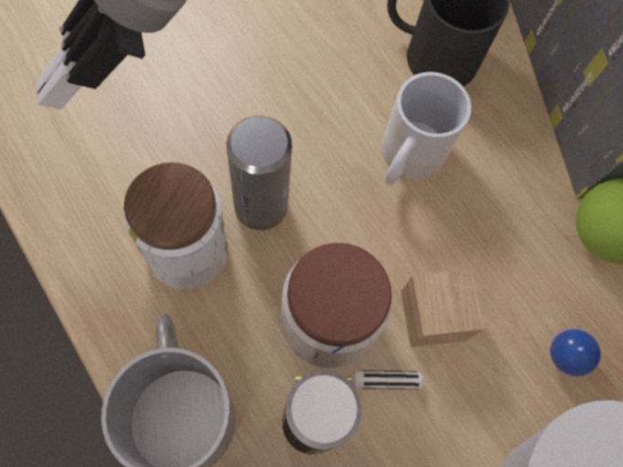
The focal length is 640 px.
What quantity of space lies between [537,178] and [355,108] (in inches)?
7.96

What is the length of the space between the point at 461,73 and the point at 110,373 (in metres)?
0.45

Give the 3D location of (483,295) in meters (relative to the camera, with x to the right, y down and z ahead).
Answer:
(0.165, 0.060, 0.620)

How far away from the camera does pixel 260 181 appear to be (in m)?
0.52

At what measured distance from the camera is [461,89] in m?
0.59

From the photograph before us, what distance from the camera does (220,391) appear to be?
1.868 ft

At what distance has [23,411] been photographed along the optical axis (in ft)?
4.15

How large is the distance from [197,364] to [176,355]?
0.95 inches

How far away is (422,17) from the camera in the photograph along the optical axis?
0.64 m

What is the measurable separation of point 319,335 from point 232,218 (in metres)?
0.19

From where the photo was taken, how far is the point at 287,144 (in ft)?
1.68

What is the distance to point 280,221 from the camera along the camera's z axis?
2.044ft

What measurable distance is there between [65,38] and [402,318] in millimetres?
374

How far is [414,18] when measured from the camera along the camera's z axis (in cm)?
72.9

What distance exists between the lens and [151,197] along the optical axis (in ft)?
1.65

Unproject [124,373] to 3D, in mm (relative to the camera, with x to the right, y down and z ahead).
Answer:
(-140, 104, 479)

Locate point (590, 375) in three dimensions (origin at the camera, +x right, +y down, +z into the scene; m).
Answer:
(0.258, 0.131, 0.600)

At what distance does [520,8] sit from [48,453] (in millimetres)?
1128
